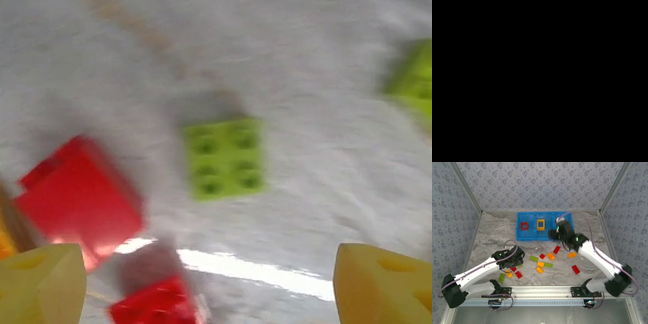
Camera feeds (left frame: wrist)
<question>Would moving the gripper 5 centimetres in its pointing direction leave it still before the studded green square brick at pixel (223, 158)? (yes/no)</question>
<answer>Yes.</answer>
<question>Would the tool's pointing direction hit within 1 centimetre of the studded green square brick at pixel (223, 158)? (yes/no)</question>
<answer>No.</answer>
